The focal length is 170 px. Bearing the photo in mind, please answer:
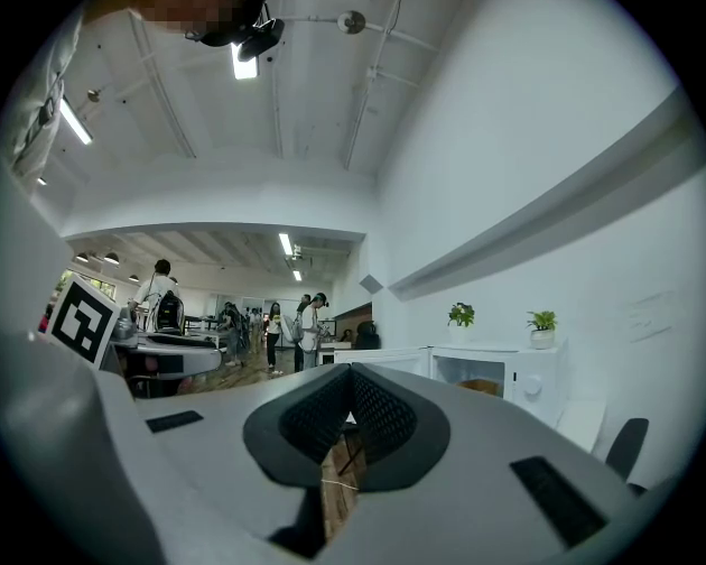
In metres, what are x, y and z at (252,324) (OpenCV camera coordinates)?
(-3.248, 1.369, 4.915)

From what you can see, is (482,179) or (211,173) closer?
(482,179)

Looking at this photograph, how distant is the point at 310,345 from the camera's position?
241.2 cm

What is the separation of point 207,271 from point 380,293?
20.809 ft

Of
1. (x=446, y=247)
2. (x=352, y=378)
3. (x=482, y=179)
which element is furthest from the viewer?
(x=446, y=247)

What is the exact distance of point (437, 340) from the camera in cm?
111.9

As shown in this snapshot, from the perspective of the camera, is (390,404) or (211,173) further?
(211,173)

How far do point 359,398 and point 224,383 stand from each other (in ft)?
12.281

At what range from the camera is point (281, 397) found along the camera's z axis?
0.212 feet

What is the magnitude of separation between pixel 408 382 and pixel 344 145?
8.821 ft

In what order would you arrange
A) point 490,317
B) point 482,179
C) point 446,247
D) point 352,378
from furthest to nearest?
1. point 446,247
2. point 490,317
3. point 482,179
4. point 352,378

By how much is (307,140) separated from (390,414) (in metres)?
2.727

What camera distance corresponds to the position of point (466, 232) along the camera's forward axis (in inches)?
29.38

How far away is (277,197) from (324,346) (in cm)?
219.7

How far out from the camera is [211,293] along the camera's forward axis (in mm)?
4830

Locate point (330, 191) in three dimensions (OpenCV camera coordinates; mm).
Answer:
(-295, -1181, 2012)

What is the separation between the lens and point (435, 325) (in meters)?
1.166

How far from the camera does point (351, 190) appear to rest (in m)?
2.093

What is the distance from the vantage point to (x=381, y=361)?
22.02 inches

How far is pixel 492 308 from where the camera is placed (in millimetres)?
723

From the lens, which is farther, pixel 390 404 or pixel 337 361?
pixel 337 361

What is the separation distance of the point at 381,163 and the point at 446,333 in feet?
7.323

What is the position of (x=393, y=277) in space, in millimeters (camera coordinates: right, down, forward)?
(388, -48, 1577)
